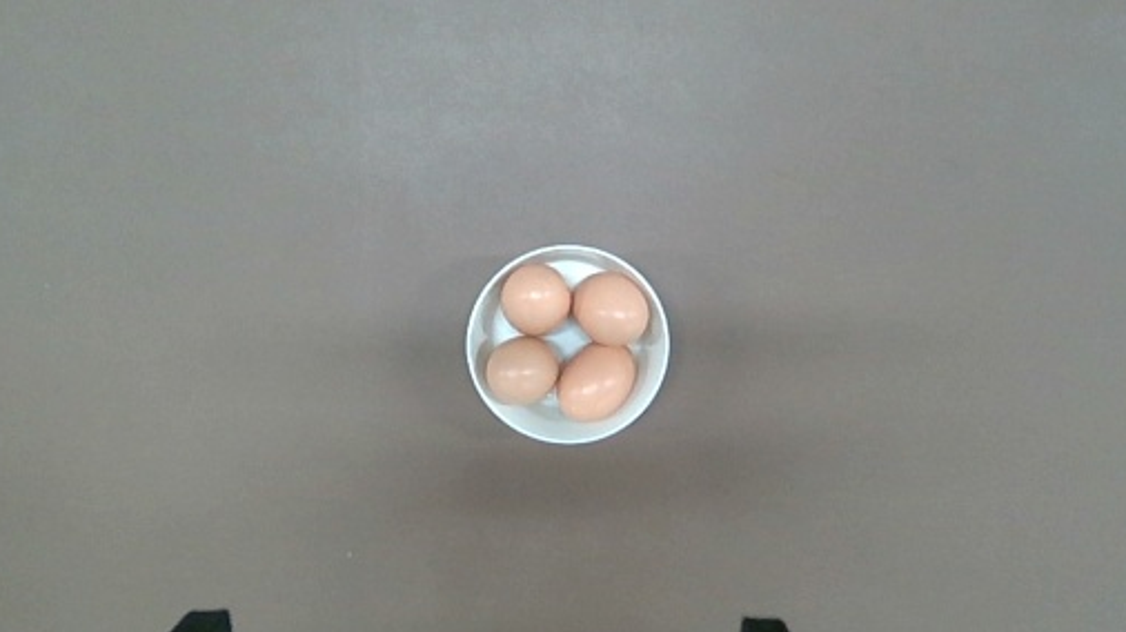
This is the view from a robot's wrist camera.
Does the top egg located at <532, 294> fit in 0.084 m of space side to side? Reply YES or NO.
YES.
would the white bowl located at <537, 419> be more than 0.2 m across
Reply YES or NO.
NO.
